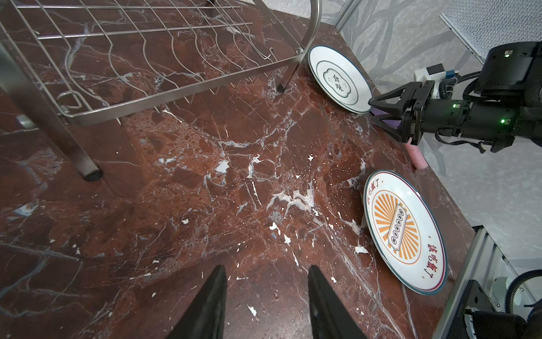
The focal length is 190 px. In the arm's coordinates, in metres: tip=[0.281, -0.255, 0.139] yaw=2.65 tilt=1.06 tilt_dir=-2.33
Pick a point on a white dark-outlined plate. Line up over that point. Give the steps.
White dark-outlined plate: at (405, 233)
Going straight down, the gripper lands at: (213, 284)
Offset right in the picture ≈ 0.337 m
Offset up in the picture ≈ 0.077 m
Picture right, in the arm's axes = (cos(yaw), sin(yaw)) = (cos(2.65), sin(2.65)) = (-0.882, 0.472)
Picture up, in the arm's axes = (-sin(yaw), cos(yaw)) = (-0.472, -0.882)
Move = offset right * picture right + offset up * picture up = 0.337 * (-0.882, 0.472) + 0.077 * (-0.472, -0.882) = (-0.334, 0.091) m
Target = tip + move = (0.281, -0.255) + (-0.334, 0.091) = (-0.053, -0.164) m
Distance to move = sqrt((-0.334)^2 + 0.091^2) = 0.346 m
Lined up to begin with (within 0.02 m)? 0.346 >= 0.02, so no
